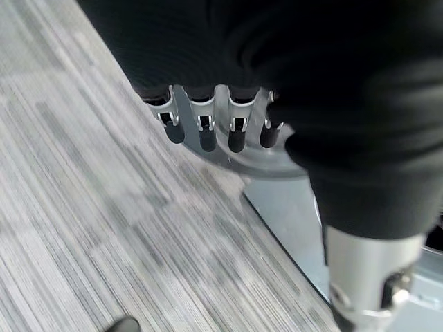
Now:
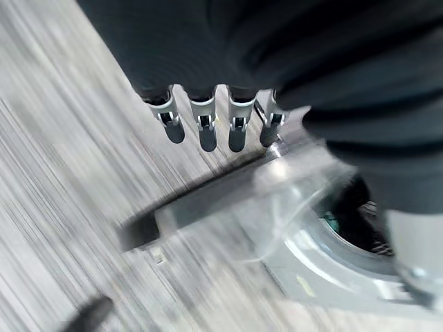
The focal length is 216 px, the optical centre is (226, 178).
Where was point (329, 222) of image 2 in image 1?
hidden
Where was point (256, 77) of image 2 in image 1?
on the gripper
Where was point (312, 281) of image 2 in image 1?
hidden
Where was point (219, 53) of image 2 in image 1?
on the gripper
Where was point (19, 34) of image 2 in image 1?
[44, 38]
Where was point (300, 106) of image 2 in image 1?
on the gripper
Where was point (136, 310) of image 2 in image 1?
out of view
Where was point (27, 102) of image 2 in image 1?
[51, 100]
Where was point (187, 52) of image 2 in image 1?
on the gripper
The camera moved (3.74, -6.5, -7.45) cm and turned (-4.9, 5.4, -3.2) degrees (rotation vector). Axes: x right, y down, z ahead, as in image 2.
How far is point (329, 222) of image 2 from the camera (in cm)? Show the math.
Match in image 1: hidden, so can't triangulate
Depth ~ 59.1 cm
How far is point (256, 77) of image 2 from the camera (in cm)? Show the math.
Match in image 1: it moves with the camera, so can't triangulate
Depth ~ 6.4 cm
